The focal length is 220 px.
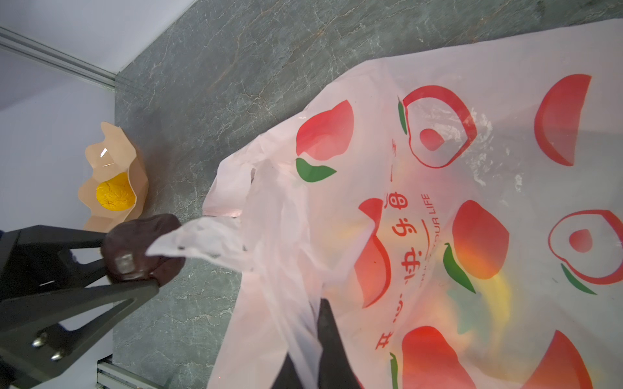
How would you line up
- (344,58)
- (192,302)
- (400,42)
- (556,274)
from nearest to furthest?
(556,274) → (400,42) → (344,58) → (192,302)

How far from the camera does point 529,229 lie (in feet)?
0.58

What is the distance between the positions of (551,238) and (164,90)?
2.082ft

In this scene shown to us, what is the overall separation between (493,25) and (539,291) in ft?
0.72

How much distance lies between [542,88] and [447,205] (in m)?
0.11

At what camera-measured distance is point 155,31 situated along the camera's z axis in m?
0.53

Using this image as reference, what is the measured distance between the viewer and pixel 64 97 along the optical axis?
552 mm

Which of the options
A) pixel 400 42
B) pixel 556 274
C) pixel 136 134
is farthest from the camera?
pixel 136 134

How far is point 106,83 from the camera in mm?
623

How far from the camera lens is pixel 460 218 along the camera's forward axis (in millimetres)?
200

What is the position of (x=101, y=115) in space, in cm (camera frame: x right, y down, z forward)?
(-58.8, -19.8, 61.1)

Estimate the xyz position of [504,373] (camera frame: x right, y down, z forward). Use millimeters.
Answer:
(149, 132, 168)

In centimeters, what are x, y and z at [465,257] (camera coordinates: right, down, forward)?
(13.8, 5.5, 19.5)

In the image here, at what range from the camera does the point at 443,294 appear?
0.20m

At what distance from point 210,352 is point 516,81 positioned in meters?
0.50

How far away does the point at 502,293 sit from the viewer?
17.9 cm

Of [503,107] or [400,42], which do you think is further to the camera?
[400,42]

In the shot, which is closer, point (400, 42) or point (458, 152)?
point (458, 152)

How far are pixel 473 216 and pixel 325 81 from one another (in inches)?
8.50

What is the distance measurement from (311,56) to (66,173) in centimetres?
67.4

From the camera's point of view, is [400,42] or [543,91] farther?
[400,42]

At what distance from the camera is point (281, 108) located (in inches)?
12.38

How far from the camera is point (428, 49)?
0.23m
